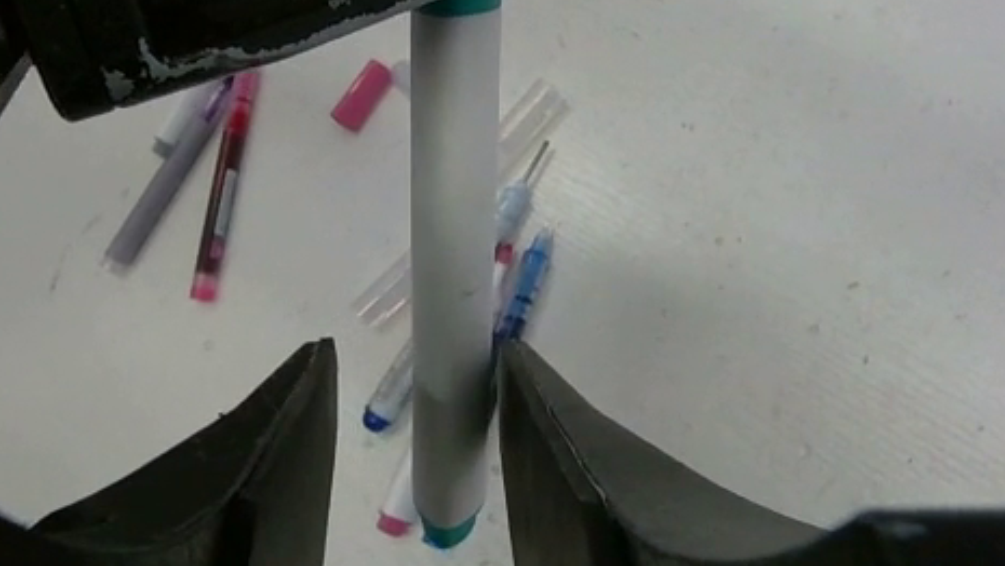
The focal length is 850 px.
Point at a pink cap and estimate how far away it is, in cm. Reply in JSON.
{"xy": [372, 83], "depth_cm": 35.7}
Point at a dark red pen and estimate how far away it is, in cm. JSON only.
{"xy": [243, 113], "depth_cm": 38.0}
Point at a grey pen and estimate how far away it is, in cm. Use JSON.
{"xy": [124, 249], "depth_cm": 38.0}
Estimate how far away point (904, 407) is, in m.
0.259
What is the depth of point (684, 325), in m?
0.289
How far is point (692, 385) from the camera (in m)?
0.283
